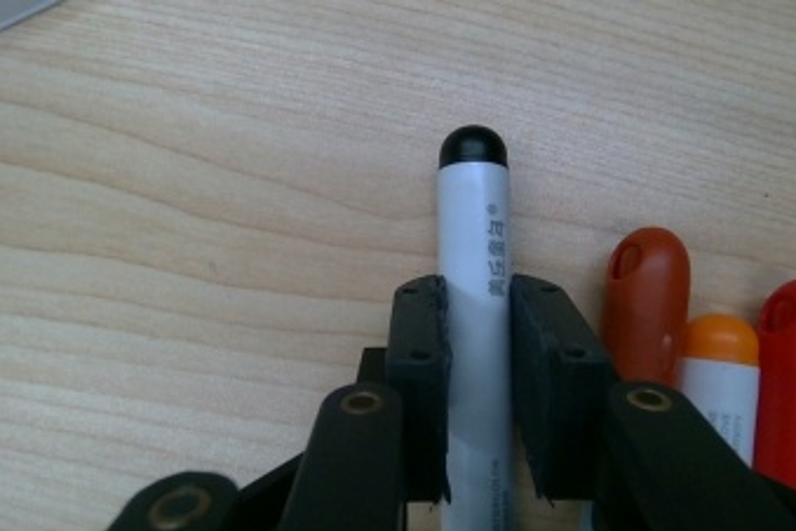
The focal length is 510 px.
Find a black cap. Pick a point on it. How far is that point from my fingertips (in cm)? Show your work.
Where the fingertips would meet: pixel (474, 311), depth ≈ 11.2 cm
Black cap: pixel (473, 146), depth ≈ 8.7 cm
Forward = object depth − fingertip depth = 8.7 − 11.2 = -2.5 cm
Right of the fingertips ≈ -0.2 cm
Down from the fingertips ≈ -3.0 cm
Straight-line distance = √(forward² + right² + down²) = √((-2.5)² + (-0.2)² + (-3.0)²) = 3.9 cm
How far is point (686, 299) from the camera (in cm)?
10.2
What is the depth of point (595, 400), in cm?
7.0
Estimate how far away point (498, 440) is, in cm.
8.5
